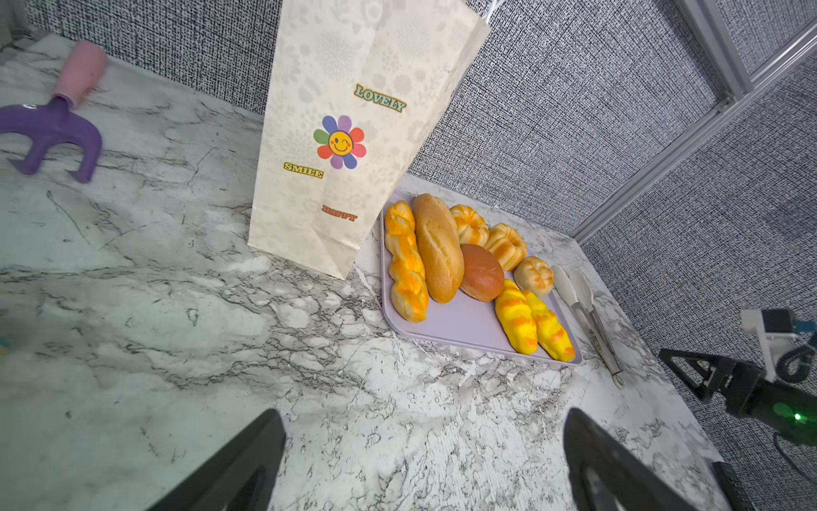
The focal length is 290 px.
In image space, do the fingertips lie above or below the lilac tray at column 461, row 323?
below

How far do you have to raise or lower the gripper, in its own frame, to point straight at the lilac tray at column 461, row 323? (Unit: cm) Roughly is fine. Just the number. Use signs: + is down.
17

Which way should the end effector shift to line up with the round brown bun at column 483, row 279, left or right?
right

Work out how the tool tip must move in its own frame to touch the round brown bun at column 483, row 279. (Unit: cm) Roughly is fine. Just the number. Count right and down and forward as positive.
(10, 13, 32)

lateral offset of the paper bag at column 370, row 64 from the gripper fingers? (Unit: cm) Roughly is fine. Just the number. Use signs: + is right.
-3

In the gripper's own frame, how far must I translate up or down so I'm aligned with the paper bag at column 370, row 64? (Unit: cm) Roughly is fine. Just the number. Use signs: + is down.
-11

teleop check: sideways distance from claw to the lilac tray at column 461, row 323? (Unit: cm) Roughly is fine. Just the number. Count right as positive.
6

